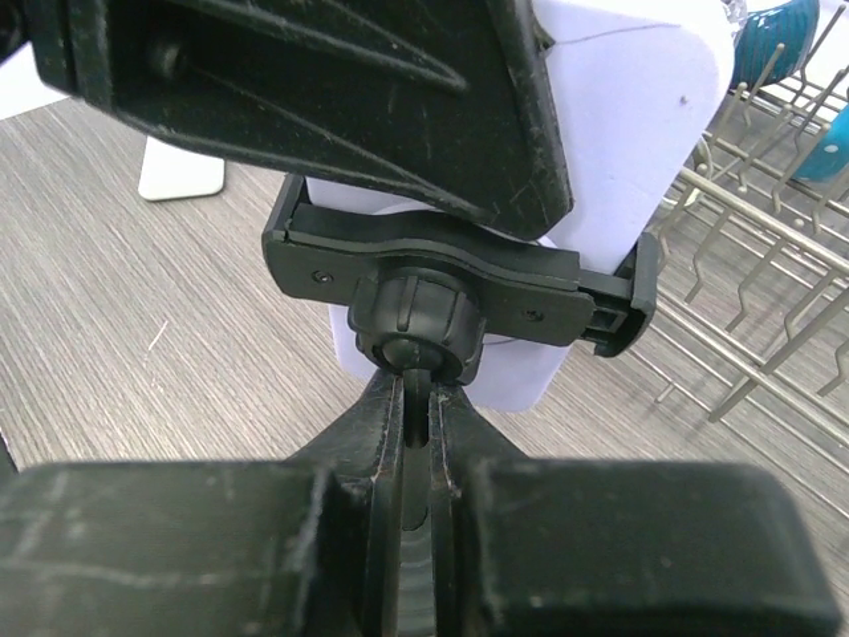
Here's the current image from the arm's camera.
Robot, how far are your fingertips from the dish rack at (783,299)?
approximately 356 millimeters
